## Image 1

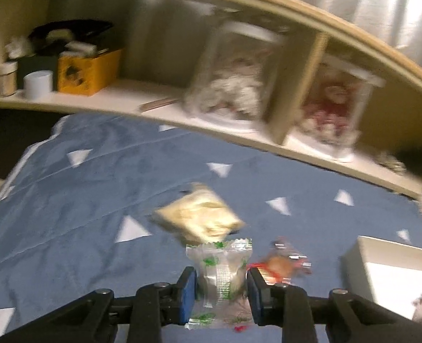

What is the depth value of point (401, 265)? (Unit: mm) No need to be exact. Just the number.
360
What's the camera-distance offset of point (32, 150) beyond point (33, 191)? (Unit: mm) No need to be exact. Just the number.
61
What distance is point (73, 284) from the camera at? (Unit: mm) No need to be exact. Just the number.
222
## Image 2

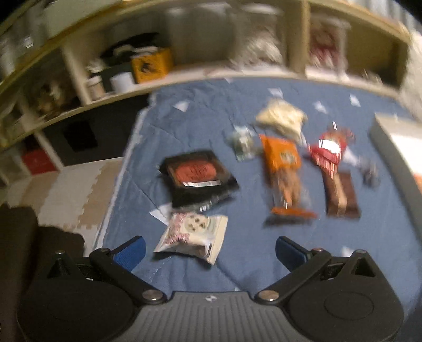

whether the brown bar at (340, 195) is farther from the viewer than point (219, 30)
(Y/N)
N
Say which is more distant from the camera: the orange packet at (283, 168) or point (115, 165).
point (115, 165)
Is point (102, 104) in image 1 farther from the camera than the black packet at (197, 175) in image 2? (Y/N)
Y
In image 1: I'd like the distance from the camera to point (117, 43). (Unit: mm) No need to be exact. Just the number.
694
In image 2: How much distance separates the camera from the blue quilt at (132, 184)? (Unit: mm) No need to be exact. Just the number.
270
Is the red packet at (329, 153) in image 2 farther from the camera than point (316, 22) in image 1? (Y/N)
N
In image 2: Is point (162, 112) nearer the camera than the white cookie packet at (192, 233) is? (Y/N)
N
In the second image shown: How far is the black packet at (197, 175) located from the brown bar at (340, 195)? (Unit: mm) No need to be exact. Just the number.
196
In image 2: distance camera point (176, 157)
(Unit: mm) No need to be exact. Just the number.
248
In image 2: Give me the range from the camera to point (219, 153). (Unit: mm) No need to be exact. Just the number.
293
